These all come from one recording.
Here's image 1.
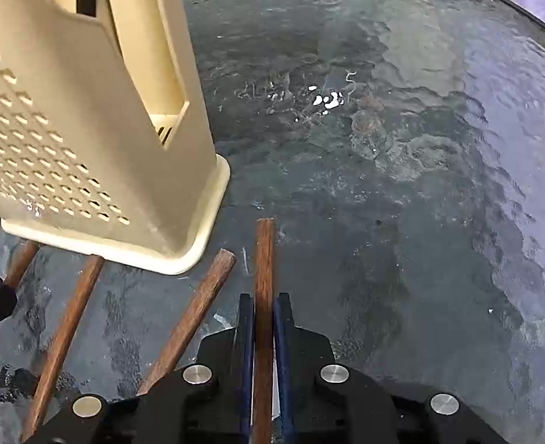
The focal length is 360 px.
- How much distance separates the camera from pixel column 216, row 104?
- 19.9 cm.
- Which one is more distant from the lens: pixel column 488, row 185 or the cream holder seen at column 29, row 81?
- Pixel column 488, row 185.
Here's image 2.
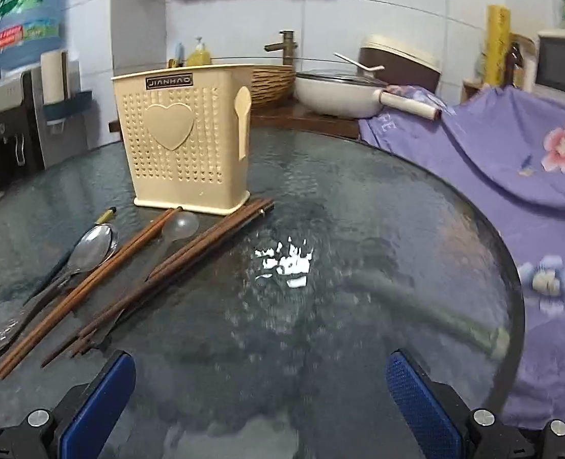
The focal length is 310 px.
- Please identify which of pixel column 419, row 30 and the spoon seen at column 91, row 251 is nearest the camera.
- The spoon seen at column 91, row 251.
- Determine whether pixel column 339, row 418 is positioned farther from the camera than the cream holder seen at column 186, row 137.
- Nope.
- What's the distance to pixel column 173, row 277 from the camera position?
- 23.6 cm.
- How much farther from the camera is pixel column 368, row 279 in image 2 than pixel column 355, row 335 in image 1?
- 12.7 cm.
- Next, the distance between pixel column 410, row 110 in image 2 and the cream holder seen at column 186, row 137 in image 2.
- 66.9 cm.
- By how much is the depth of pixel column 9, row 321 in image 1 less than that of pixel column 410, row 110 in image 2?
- 60.9 cm.
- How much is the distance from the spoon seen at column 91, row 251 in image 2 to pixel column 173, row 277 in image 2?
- 8.3 cm.
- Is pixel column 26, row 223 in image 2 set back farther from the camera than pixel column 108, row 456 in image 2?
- Yep.
